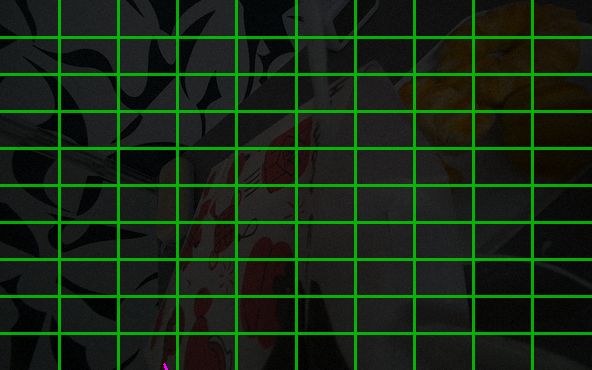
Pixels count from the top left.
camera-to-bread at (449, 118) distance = 9 in
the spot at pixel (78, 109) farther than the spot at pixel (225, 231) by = 10 in
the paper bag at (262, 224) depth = 5 in
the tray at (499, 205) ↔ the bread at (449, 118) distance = 4 in
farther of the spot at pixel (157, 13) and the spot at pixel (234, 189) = The spot at pixel (157, 13)
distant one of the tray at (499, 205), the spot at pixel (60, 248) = The spot at pixel (60, 248)
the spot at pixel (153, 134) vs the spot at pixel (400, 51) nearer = The spot at pixel (400, 51)
